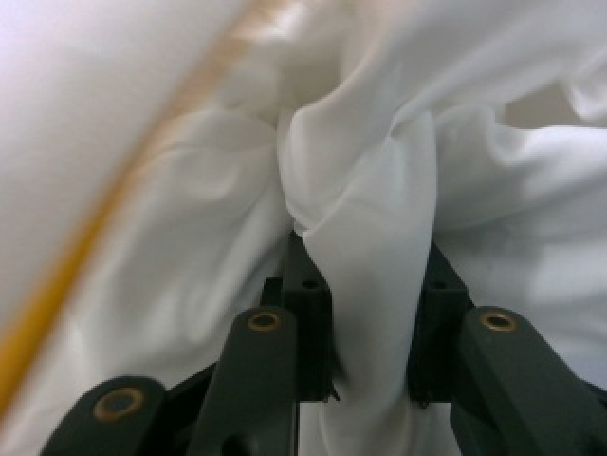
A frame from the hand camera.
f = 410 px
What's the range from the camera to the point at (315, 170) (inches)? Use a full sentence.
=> The distance from the camera to the point at (315, 170) is 3.9 inches.
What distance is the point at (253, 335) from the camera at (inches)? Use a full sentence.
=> Seen from the camera, the point at (253, 335) lies at a depth of 2.9 inches.
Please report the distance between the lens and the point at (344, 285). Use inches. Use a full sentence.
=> The point at (344, 285) lies at roughly 3.6 inches from the camera.
